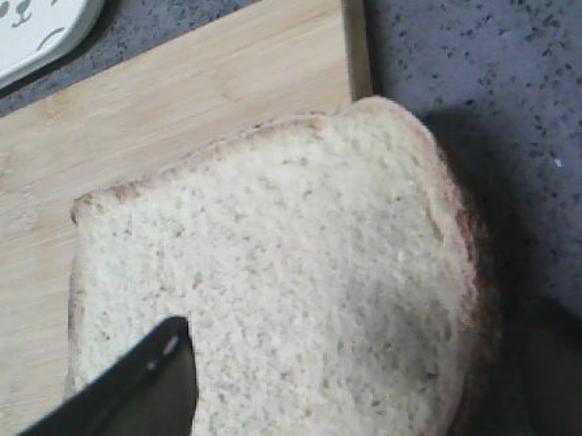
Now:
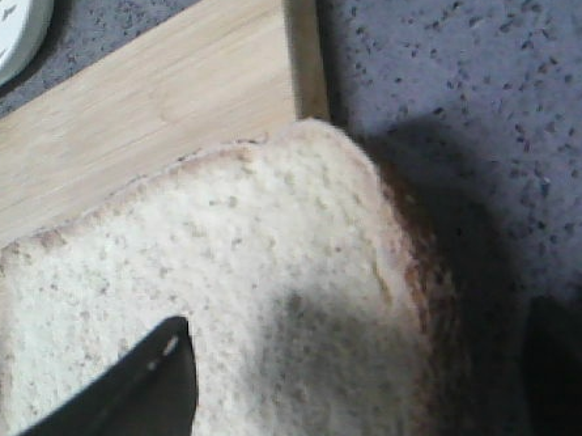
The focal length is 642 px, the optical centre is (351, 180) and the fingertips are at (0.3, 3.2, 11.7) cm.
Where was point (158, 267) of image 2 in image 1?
[234, 214]
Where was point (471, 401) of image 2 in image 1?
[500, 318]
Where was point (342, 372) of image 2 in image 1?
[399, 293]
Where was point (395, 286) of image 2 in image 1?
[447, 226]
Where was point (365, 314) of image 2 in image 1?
[420, 249]
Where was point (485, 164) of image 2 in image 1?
[509, 145]
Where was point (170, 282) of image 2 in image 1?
[245, 225]
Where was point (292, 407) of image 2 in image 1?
[355, 321]
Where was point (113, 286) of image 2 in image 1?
[188, 229]
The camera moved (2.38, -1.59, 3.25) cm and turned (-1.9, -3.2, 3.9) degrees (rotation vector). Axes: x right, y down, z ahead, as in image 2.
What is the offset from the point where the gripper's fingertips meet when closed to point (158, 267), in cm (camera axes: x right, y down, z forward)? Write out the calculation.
Same point in image 1: (234, 214)
Lens distortion: small
Corrected for the turn = (234, 214) rotated by (1.9, 3.2, -3.9) degrees = (273, 199)
Disparity in x = 273 - 158 = 115 px
Pixels from centre = 273 - 351 = -78 px
Depth = (focal length * move right - pixels from centre * move ahead) / disparity = (642 * 2.38 - (-78) * 3.25) / 115 = (1527.96 - (-253.5)) / 115 = 1781.46 / 115 = 15.5 cm
Right of the camera = (x - centre x) * depth / focal length = (158 - 351) * 15.5 / 642 = -4.7 cm
Down from the camera = (y - centre y) * depth / focal length = (267 - 180) * 15.5 / 642 = 2.1 cm
Offset = (right, down, depth) - fingertips = (-4.7, 2.1, 15.5) - (0.3, 3.2, 11.7) = (-5.0, -1.1, 3.8) cm
Would the fingertips close on that exact spot? no
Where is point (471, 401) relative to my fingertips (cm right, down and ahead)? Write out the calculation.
Same point in image 1: (500, 318)
Lens distortion: small
Corrected for the turn = (500, 318) rotated by (1.9, 3.2, -3.9) degrees = (546, 286)
Disparity in y = 286 - 401 = -115 px
Pixels from centre = 286 - 180 = 106 px
Depth = (focal length * move down - pixels from centre * move ahead) / disparity = (642 * (-1.59) - 106 * 3.25) / (-115) = (-1020.78 - 344.5) / (-115) = -1365.28 / (-115) = 11.9 cm
Right of the camera = (x - centre x) * depth / focal length = (471 - 351) * 11.9 / 642 = 2.2 cm
Down from the camera = (y - centre y) * depth / focal length = (401 - 180) * 11.9 / 642 = 4.1 cm
Offset = (right, down, depth) - fingertips = (2.2, 4.1, 11.9) - (0.3, 3.2, 11.7) = (1.9, 0.9, 0.2) cm
Would the fingertips close on that exact spot? yes
